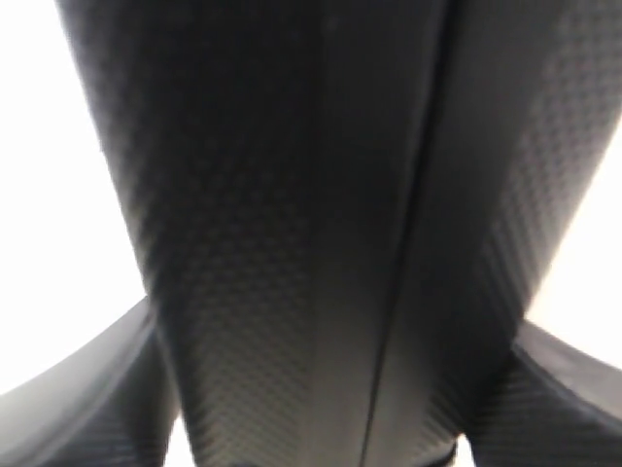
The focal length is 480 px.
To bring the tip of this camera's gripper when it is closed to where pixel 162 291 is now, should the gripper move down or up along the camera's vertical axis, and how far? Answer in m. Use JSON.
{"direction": "up", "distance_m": 0.021}

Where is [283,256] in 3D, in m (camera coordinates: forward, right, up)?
(0.064, -0.003, -0.006)

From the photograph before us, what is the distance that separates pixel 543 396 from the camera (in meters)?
0.071

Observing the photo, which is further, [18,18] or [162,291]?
[18,18]

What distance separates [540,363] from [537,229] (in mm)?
23

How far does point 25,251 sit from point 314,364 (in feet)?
1.078

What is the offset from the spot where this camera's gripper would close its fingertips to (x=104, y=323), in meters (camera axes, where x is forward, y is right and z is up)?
(0.149, -0.116, -0.030)

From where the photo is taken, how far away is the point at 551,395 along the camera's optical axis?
6.9 centimetres

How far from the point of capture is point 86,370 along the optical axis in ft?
0.259

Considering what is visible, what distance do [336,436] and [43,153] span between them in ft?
1.441

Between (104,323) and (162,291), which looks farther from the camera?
(104,323)

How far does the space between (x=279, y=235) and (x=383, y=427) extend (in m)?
0.050

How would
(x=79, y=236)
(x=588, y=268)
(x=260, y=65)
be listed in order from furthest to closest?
(x=79, y=236), (x=588, y=268), (x=260, y=65)

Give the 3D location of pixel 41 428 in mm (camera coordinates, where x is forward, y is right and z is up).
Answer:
(61, -34, -27)

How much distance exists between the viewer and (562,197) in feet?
0.221

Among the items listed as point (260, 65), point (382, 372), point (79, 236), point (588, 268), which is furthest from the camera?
point (79, 236)

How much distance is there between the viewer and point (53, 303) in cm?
29.2

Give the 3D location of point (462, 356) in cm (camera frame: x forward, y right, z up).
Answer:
(8.2, 2.6, -2.5)

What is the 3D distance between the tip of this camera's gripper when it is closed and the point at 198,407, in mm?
41

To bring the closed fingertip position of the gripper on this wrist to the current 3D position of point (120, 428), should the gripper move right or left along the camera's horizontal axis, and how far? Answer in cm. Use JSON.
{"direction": "left", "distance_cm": 3.4}

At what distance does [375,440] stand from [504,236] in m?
0.051

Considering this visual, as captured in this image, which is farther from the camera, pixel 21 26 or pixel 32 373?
pixel 21 26

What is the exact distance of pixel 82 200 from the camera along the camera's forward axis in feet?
1.213

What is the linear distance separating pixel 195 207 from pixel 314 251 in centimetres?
1.6

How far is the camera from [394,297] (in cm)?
7.0

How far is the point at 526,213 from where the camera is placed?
66 millimetres

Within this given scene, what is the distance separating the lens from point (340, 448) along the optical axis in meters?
0.095
